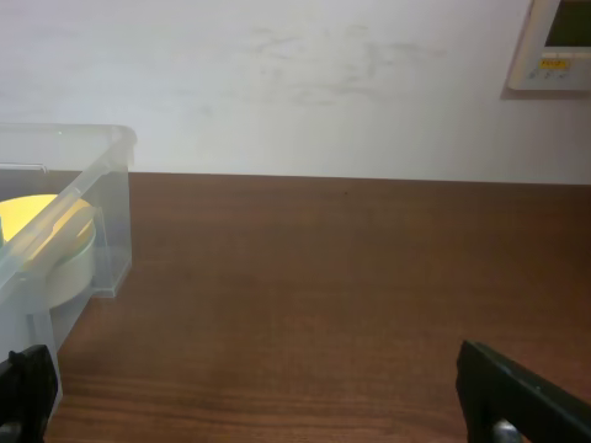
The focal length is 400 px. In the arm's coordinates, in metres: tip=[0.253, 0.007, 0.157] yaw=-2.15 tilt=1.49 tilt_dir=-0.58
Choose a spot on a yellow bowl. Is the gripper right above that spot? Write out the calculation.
Yellow bowl: at (19, 209)
Spot straight below the gripper: below the picture
Gap right in the picture ≈ -0.220 m
Gap up in the picture ≈ 0.272 m
Picture right, in the arm's axes = (cos(yaw), sin(yaw)) = (cos(-2.15), sin(-2.15)) = (-0.547, -0.837)
Picture up, in the arm's axes = (-sin(yaw), cos(yaw)) = (0.837, -0.547)
Move = gap right × picture right + gap up × picture up = -0.220 × (-0.547, -0.837) + 0.272 × (0.837, -0.547) = (0.348, 0.035) m
Goal = tip + move = (0.253, 0.007) + (0.348, 0.035) = (0.601, 0.042) m
Distance to move = √(0.348² + 0.035²) = 0.350 m
Lined up (within 0.02 m)? 0.350 ≥ 0.02, so no
